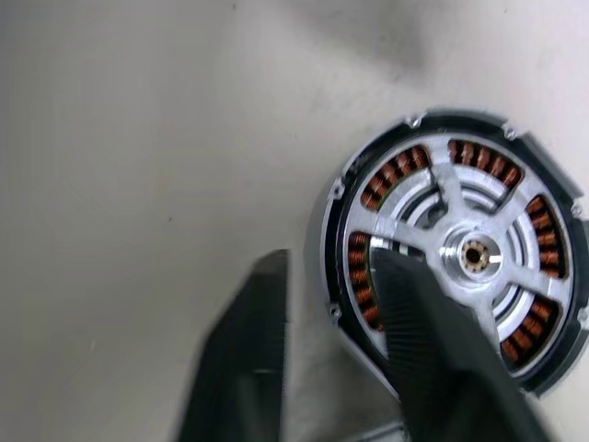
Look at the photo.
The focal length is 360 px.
In this image, the depth of the round motor housing at x=457, y=253 is roughly 0.114 meters.
Along the camera's viewing axis, the surface at x=410, y=76 is 0.156 meters out.
The distance between the lens and the surface at x=326, y=17 is 0.155 meters.
Weighing the surface at x=483, y=205 against the surface at x=276, y=105 for camera distance, the nearer is the surface at x=483, y=205.
